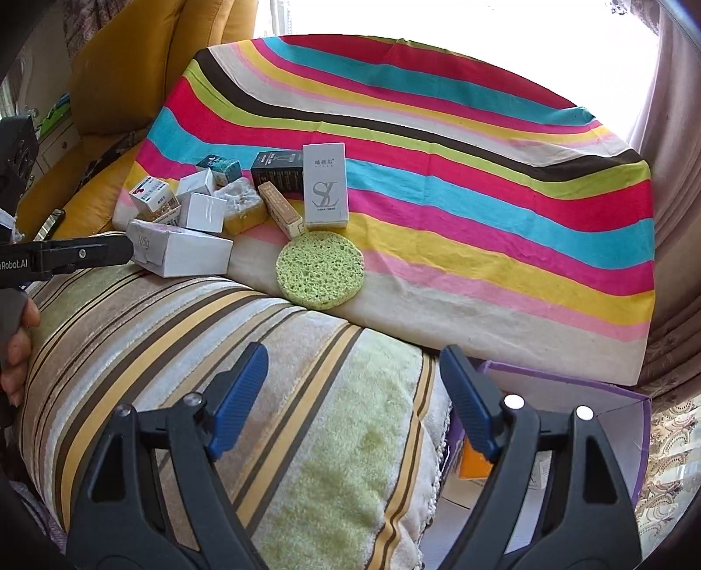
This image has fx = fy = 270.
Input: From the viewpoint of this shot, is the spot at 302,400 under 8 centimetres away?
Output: no
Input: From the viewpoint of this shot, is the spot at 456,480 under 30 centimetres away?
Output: yes
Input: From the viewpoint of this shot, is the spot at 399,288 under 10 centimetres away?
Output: no
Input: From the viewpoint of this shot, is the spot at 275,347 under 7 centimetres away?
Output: no
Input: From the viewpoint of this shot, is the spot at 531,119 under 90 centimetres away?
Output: yes
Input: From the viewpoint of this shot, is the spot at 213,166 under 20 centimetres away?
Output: no
